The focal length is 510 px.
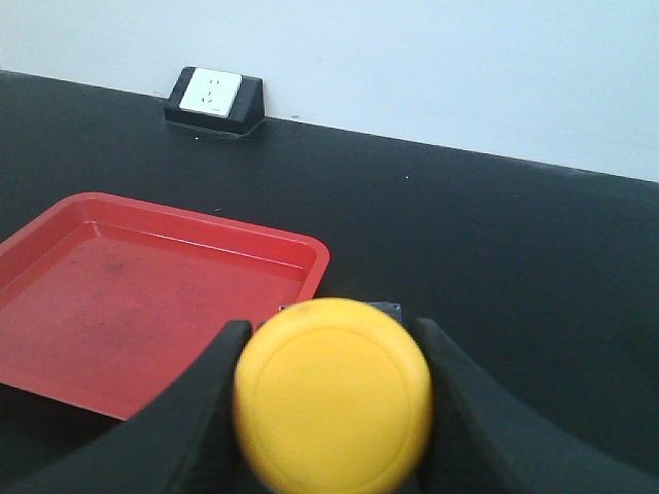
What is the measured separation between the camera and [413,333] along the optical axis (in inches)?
4.38

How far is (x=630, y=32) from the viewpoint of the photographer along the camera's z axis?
689 mm

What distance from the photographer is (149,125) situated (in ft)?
2.806

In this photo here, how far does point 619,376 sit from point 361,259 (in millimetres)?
276

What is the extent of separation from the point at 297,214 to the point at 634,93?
51.1cm

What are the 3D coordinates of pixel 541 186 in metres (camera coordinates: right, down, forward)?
(0.312, -0.065, 0.755)

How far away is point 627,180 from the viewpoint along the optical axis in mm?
784

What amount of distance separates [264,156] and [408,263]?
314mm

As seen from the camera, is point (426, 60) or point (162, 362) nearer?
point (162, 362)

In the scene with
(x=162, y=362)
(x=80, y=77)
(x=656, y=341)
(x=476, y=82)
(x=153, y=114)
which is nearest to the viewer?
(x=162, y=362)

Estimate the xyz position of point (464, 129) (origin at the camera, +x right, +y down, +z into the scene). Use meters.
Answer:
(0.220, -0.165, 0.827)

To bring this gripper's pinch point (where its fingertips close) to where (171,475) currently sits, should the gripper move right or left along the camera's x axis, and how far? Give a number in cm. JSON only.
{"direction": "left", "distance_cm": 1.9}

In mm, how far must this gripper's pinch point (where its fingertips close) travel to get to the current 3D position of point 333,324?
29

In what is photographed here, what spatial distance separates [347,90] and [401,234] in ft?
1.048

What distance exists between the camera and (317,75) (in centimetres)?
84.6

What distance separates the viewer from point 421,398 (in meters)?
0.089

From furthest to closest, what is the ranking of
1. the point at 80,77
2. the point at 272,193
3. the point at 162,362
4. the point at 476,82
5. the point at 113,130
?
the point at 80,77 → the point at 113,130 → the point at 476,82 → the point at 272,193 → the point at 162,362

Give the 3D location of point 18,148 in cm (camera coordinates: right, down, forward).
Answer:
(-46.1, -12.2, 76.3)

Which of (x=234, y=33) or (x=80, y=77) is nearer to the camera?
(x=234, y=33)

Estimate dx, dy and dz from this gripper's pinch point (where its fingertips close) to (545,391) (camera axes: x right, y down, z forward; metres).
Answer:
(0.192, 0.113, 0.336)

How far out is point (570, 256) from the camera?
24.40 inches

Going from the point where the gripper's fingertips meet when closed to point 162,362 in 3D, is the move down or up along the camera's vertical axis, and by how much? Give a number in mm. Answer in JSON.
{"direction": "down", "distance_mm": 87}

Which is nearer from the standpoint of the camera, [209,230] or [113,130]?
[209,230]

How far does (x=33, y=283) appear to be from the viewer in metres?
0.527

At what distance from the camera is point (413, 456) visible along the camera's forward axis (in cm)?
6.7

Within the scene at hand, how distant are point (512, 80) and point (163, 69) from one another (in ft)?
1.952
